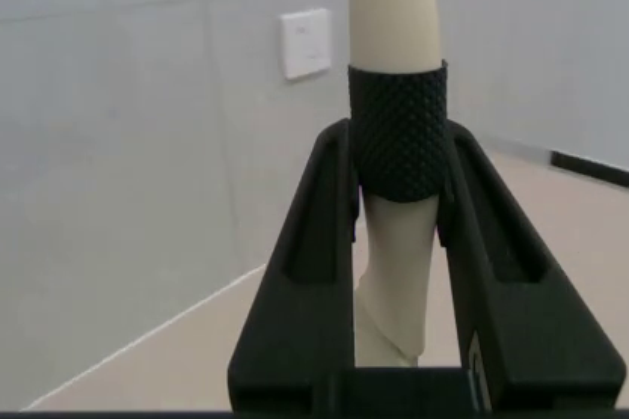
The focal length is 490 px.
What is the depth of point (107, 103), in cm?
48.7
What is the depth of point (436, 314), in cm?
64.0
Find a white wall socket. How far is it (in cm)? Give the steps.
Pixel: (306, 26)
Edges: (304, 11), (308, 74)
Size in pixels = √((308 − 304)² + (74 − 11)²) = 63 px
Real size ≈ 8.2 cm
Distance = focal length × real size / size in pixels = 490 × 8.2 / 63 = 63.8 cm
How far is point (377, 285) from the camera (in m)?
0.113
